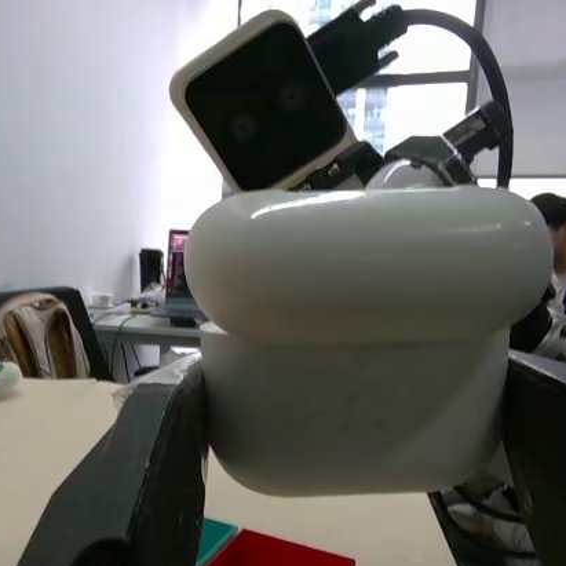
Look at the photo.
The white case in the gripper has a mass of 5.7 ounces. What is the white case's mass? The white case has a mass of 5.7 ounces.
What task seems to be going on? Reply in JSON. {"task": "holding a glossy white case in a gripper above a table"}
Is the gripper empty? No, the gripper is not empty.
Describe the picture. A dark gripper holds a rounded, glossy white case over a pale table in a bright office, with a laptop on a desk, a bag on a chair and part of a person in the background.
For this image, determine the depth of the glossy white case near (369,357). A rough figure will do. 3 inches.
